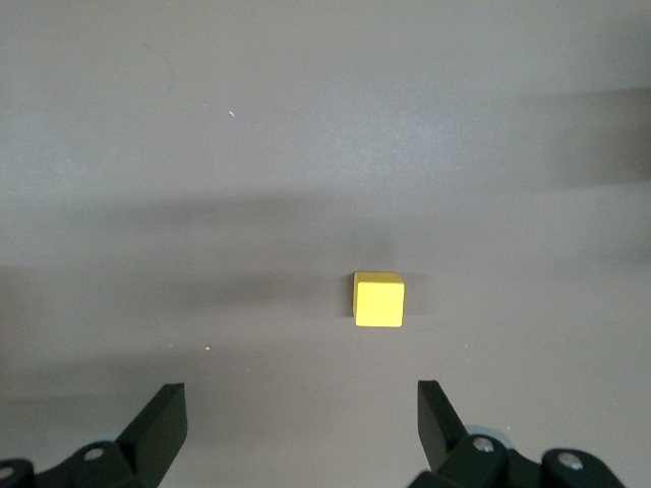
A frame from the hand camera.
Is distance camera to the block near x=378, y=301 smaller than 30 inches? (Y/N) Y
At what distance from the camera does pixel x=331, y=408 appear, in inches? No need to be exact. The camera is 19 inches from pixel x=331, y=408.
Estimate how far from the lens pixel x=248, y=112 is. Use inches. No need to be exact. Approximately 17 inches.
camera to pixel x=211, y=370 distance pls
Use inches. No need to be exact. Its depth is about 19 inches.
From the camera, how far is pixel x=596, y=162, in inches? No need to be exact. 17 inches from the camera.
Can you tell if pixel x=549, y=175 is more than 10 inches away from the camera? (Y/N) Y
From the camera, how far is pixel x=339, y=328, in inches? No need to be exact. About 19 inches.
